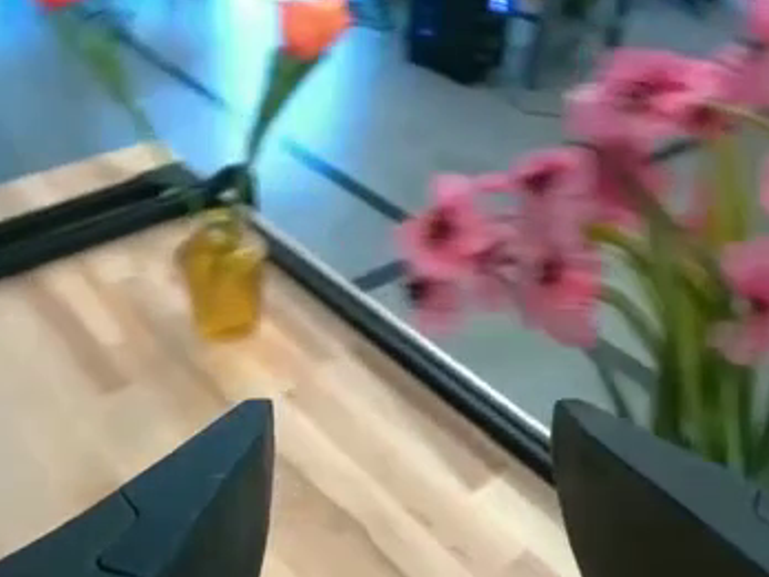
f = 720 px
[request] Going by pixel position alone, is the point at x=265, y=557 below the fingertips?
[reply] Yes
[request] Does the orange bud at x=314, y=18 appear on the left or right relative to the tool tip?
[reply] Left
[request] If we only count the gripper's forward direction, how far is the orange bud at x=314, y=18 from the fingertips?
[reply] 35.9 cm
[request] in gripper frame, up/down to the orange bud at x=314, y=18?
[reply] 7.1 cm up
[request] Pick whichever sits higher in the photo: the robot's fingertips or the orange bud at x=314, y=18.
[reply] The orange bud at x=314, y=18
